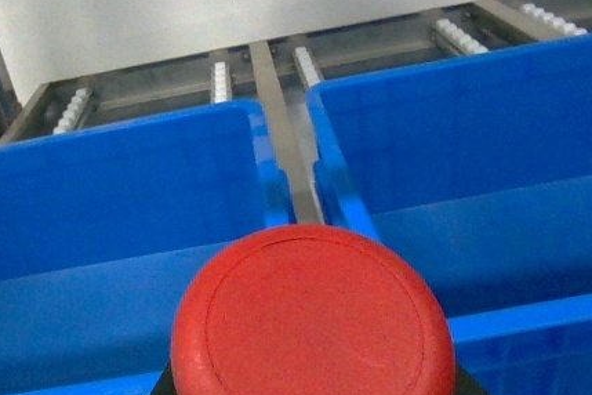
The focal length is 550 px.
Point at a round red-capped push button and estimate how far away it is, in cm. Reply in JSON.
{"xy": [313, 363], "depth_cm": 6.6}
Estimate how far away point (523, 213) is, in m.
0.566
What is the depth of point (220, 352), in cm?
6.8
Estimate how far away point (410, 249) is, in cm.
55.1
